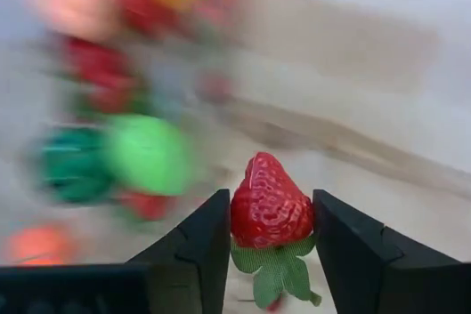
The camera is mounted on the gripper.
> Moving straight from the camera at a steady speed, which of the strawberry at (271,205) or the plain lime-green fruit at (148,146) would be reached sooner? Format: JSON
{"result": "the strawberry"}
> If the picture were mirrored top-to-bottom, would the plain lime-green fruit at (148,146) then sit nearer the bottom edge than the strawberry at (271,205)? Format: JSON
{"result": "yes"}
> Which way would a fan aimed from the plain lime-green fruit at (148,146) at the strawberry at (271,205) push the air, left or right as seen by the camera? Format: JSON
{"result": "right"}
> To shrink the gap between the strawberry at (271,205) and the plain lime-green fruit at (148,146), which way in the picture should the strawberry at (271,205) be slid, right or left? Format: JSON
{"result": "left"}
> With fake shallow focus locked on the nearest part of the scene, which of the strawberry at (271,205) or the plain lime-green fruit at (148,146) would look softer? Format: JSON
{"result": "the plain lime-green fruit"}
